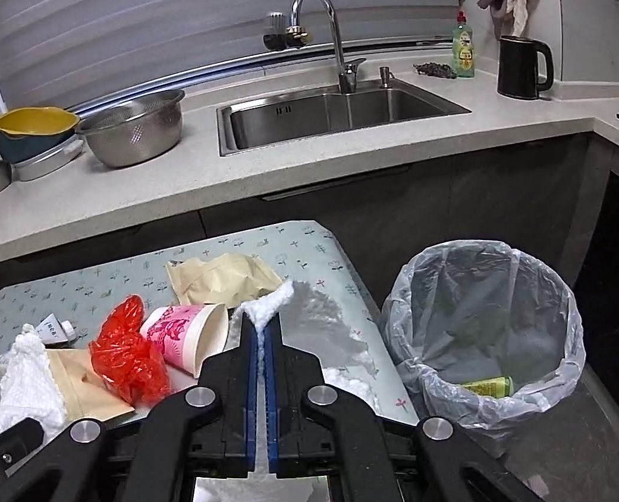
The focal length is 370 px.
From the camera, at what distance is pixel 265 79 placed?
103.1cm

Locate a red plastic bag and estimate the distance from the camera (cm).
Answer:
(129,357), 30.3 cm

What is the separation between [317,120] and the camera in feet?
3.46

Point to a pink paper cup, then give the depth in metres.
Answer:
[188,333], 0.358 metres

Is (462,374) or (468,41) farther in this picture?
(468,41)

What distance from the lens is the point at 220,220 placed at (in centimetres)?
64.0

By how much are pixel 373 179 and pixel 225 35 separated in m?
0.71

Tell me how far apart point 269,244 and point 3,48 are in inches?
44.84

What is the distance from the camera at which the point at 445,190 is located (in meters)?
0.73

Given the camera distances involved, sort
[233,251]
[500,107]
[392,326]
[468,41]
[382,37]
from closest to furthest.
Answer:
[392,326] < [233,251] < [500,107] < [468,41] < [382,37]

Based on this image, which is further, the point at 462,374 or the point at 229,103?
the point at 229,103

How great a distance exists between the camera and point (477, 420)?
0.994ft

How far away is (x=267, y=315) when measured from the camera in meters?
0.12

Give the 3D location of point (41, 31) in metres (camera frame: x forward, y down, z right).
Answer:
(0.769, -0.691, -0.817)

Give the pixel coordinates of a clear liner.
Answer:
(486, 333)

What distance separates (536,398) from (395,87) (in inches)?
37.61

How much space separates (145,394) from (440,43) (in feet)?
4.51

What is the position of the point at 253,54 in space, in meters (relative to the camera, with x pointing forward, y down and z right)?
(1.029, -0.613, -0.163)

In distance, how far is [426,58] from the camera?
111.0 cm

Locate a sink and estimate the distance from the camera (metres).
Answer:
(337, 112), 1.048 metres

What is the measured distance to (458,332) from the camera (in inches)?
22.04

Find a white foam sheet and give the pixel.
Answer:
(319,327)
